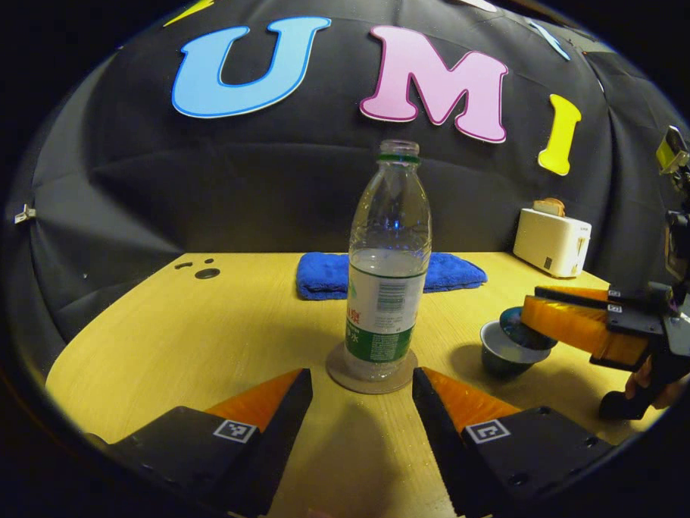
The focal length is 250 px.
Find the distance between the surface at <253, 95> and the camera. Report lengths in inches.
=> 12.5
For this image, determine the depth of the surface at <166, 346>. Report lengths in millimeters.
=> 222
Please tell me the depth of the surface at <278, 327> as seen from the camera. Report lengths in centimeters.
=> 29.5
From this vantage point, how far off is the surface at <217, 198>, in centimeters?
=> 42.9
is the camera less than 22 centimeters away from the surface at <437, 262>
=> No.
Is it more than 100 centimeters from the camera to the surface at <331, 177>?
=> No.
